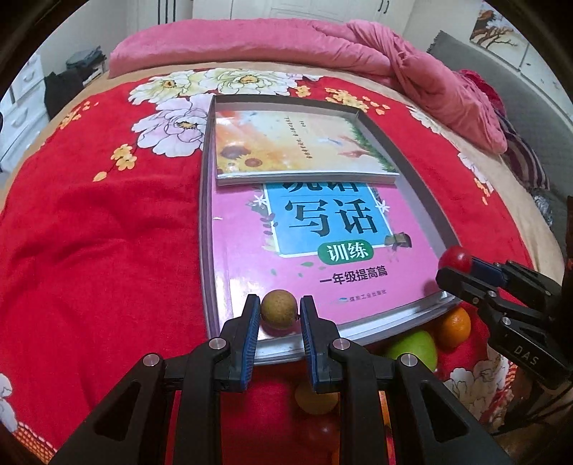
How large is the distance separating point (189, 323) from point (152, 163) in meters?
0.159

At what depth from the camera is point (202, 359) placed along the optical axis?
0.066m

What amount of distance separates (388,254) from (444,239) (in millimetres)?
75

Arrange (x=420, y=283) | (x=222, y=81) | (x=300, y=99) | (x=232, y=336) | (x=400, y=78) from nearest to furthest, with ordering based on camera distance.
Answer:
(x=232, y=336), (x=420, y=283), (x=300, y=99), (x=222, y=81), (x=400, y=78)

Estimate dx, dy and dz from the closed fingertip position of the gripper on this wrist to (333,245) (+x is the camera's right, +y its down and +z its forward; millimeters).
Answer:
(41, -34, 45)

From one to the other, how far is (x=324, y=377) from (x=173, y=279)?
0.121 metres

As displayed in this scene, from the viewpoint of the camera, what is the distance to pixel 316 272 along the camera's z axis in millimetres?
161

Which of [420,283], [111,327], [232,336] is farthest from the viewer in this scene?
[420,283]

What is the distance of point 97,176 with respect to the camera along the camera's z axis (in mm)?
161

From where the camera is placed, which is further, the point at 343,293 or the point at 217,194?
the point at 217,194

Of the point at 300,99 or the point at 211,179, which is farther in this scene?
the point at 300,99

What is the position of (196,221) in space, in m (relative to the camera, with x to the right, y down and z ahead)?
(-0.068, -0.019, 0.166)

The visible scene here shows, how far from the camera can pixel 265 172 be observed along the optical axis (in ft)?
0.620

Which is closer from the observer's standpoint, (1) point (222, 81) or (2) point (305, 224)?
(2) point (305, 224)

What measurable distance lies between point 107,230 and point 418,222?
315mm

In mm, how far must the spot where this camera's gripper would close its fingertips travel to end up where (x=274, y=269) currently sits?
31

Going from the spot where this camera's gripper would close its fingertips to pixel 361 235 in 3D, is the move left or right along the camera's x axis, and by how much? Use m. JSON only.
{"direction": "right", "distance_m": 0.070}

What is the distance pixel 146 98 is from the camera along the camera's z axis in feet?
0.812

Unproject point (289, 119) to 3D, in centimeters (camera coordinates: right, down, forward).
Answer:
(0.9, -16.6, 25.7)

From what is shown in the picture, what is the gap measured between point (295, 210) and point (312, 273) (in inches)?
2.30

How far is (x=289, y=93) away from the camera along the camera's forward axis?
0.315 meters

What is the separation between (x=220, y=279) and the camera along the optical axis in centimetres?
14.6

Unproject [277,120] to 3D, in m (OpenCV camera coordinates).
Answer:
(-0.006, -0.161, 0.252)

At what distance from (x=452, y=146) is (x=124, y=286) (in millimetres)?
584

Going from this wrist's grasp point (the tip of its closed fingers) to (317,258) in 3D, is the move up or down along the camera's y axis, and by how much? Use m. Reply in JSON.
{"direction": "up", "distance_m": 0.025}

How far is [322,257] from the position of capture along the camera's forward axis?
16.8cm

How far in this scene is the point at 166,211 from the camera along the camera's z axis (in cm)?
16.5
